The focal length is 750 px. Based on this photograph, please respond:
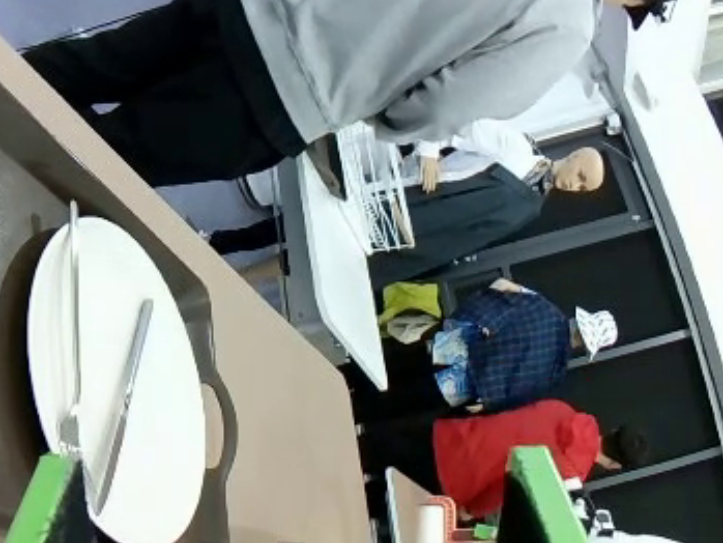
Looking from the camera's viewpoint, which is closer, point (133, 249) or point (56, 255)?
point (56, 255)

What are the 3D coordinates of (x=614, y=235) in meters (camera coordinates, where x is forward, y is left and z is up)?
(4.107, -1.436, 0.200)

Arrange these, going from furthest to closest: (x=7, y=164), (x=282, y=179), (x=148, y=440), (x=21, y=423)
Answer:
(x=282, y=179)
(x=148, y=440)
(x=7, y=164)
(x=21, y=423)

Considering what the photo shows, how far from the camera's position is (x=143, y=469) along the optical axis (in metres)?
0.543

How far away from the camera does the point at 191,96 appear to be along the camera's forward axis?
49.01 inches

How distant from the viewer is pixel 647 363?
3.824 metres

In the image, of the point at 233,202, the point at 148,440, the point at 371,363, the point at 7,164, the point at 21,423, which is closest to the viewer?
the point at 21,423

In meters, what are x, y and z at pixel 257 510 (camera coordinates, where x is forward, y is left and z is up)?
(0.788, 0.110, -0.262)

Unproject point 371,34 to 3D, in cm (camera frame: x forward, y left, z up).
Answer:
(118.2, -2.1, 38.4)

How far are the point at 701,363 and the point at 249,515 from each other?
3540 millimetres

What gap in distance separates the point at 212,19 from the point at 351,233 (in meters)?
0.755

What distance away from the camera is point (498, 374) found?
340.8cm

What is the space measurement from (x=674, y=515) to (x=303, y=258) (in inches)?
120.72

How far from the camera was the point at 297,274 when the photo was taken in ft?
4.799

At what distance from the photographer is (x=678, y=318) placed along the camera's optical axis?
3.859 meters

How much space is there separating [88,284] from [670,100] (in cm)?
428.4

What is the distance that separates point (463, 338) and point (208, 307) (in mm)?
2832

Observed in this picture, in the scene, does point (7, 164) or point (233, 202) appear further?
point (233, 202)

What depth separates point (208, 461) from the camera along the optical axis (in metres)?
0.687

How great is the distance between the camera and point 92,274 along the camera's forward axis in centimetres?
53.8

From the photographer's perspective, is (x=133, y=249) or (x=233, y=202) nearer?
(x=133, y=249)

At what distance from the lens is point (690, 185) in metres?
3.941

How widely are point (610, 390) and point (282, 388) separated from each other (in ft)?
10.601
